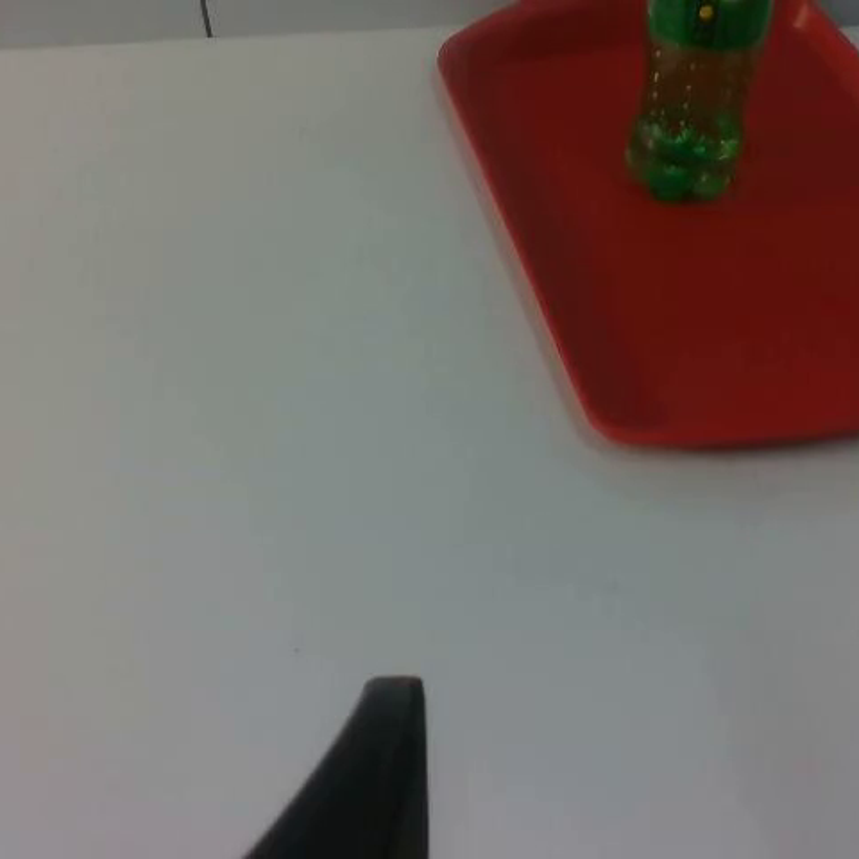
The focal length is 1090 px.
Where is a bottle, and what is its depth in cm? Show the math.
Location: (686, 147)
Endpoints: (646, 91), (743, 103)
Apparent span = √((743 − 646)² + (103 − 91)²) = 98 px
Physical span ≈ 5.0 cm
Depth = focal length × physical span / apparent span = 1090 × 5.0 / 98 = 55.6 cm
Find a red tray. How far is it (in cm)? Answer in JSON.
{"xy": [836, 299], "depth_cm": 56.4}
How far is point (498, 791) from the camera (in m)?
0.40
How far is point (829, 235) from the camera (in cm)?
59.6
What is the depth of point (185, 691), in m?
0.43
